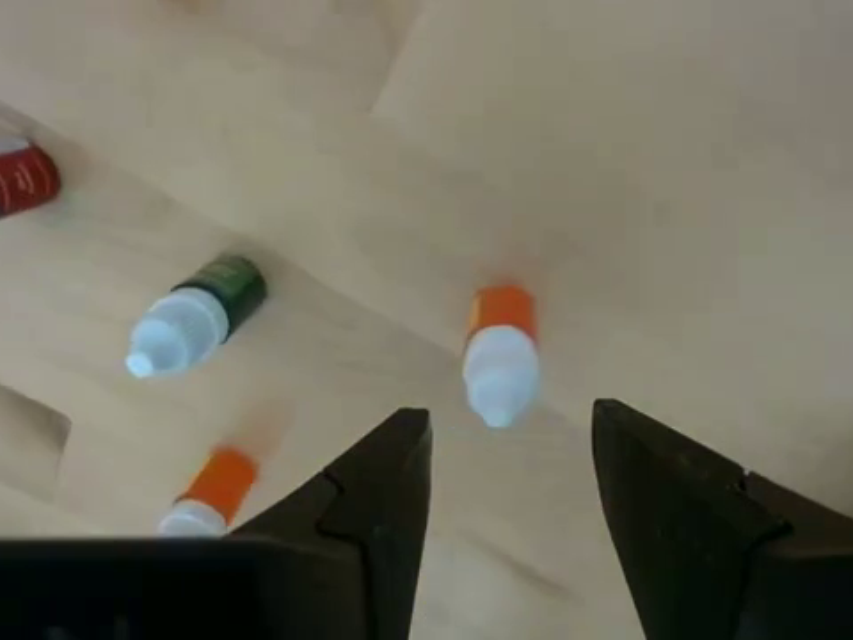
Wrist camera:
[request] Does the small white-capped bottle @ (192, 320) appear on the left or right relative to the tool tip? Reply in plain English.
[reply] My answer: left.
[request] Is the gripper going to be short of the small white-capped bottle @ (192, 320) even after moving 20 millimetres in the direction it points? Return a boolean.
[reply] True
